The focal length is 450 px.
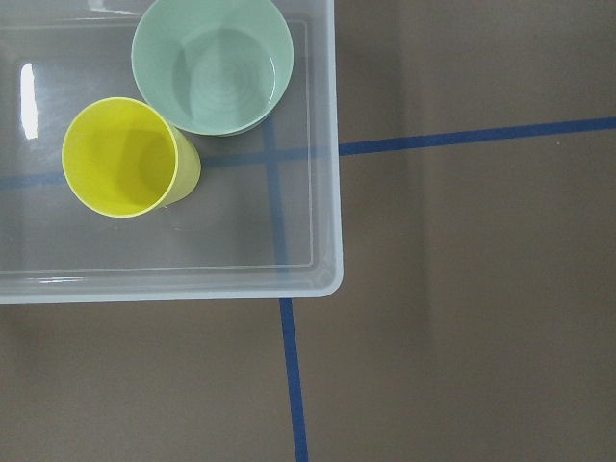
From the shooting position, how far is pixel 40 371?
0.364 m

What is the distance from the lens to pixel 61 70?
37.2cm

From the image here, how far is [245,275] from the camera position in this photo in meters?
0.363

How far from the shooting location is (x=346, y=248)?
14.60 inches

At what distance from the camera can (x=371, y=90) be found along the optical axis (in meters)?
0.376

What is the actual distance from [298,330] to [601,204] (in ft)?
0.900

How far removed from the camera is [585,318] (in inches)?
14.63

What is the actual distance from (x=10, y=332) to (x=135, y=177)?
0.164 metres

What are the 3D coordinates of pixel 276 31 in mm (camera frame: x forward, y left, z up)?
(353, 25, 160)

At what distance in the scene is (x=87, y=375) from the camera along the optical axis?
36.4 centimetres

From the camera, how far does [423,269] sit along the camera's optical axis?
0.371m

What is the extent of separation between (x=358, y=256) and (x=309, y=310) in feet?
0.197

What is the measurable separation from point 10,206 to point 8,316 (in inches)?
3.55

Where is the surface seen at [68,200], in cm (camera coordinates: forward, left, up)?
(36.9, 19.8, 2.7)

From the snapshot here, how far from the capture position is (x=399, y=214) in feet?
1.223

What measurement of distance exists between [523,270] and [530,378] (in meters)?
0.089

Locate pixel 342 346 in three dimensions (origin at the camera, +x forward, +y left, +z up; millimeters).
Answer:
(368, -28, -92)

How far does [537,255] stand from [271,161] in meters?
0.235
